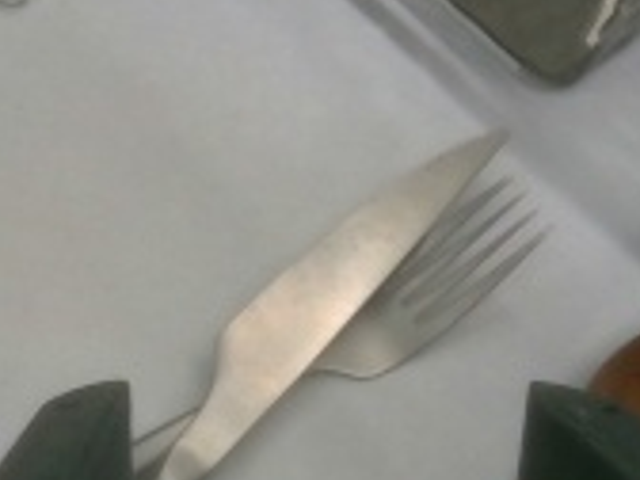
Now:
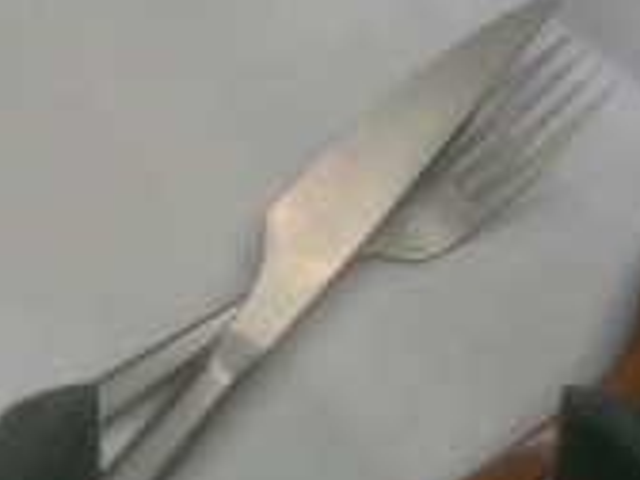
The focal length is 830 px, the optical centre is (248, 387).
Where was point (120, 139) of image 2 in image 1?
[87, 246]
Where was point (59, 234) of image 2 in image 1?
[23, 338]
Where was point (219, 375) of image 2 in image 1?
out of view
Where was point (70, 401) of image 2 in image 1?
on the gripper
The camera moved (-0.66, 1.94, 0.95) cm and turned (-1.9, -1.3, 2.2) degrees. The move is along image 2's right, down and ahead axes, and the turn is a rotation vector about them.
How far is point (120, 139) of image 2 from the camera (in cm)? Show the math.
Same point in image 1: (87, 246)
Lens distortion: small
Without the rotation = (87, 246) rotated by (1.9, 1.3, -2.2) degrees = (100, 224)
Parallax in y = 224 - 139 = 85 px
Pixels from centre = 224 - 387 = -163 px
Depth = (focal length * move down - pixels from centre * move ahead) / parallax = (830 * 1.94 - (-163) * 0.95) / 85 = (1610.2 - (-154.85)) / 85 = 1765.05 / 85 = 20.8 cm
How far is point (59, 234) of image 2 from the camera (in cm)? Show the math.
Same point in image 1: (23, 338)
Lens distortion: small
Without the rotation = (23, 338) rotated by (1.9, 1.3, -2.2) degrees = (40, 319)
Parallax in y = 319 - 234 = 85 px
Pixels from centre = 319 - 387 = -68 px
Depth = (focal length * move down - pixels from centre * move ahead) / parallax = (830 * 1.94 - (-68) * 0.95) / 85 = (1610.2 - (-64.6)) / 85 = 1674.8 / 85 = 19.7 cm
